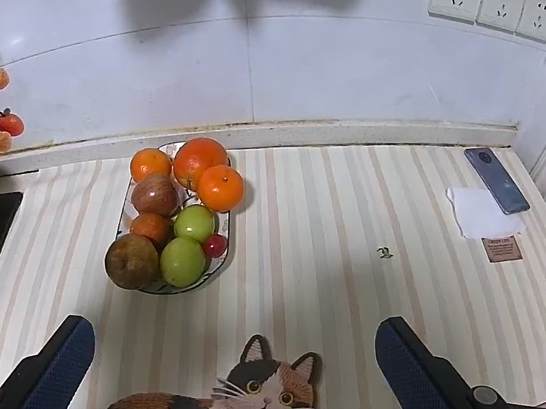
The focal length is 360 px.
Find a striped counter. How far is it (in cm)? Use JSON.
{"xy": [350, 267], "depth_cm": 44.9}
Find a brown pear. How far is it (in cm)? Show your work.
Pixel: (133, 261)
Edges: (130, 233), (134, 289)
Span in pixels = √((134 − 130)² + (289 − 233)²) = 56 px
Physical span ≈ 6.4 cm
Distance = focal length × physical span / span in pixels = 360 × 6.4 / 56 = 41.1 cm
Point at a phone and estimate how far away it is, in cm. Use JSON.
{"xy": [495, 179], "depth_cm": 50.8}
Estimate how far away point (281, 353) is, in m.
0.389
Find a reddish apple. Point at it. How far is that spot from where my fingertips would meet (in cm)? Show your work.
Where the fingertips would meet: pixel (236, 317), depth ≈ 12.9 cm
Reddish apple: pixel (154, 195), depth ≈ 46.8 cm
Forward = object depth − fingertip depth = 46.8 − 12.9 = 33.9 cm
Right of the fingertips ≈ -10.7 cm
Down from the fingertips ≈ -6.9 cm
Distance = √(forward² + right² + down²) = √(33.9² + (-10.7)² + (-6.9)²) = 36.2 cm
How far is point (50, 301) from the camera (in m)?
0.450
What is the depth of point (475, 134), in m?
0.554
